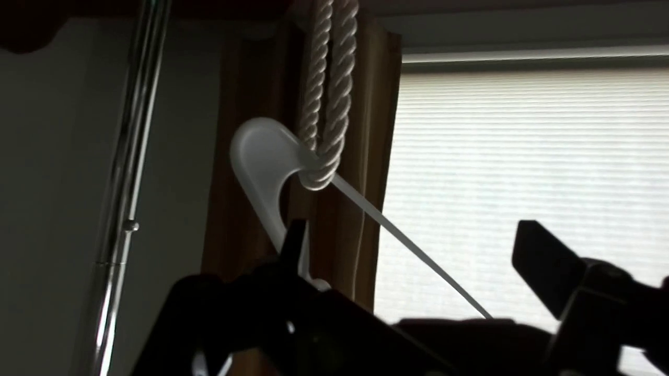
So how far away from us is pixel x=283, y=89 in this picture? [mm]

Around 1236 mm.

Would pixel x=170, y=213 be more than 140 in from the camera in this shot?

no

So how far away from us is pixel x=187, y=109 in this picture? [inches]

Around 57.1 in.

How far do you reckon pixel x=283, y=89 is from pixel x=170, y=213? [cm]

About 63.4 cm.

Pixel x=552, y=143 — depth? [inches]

Close to 45.7 in.

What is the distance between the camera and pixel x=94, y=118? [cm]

I'd estimate 164.1 cm.

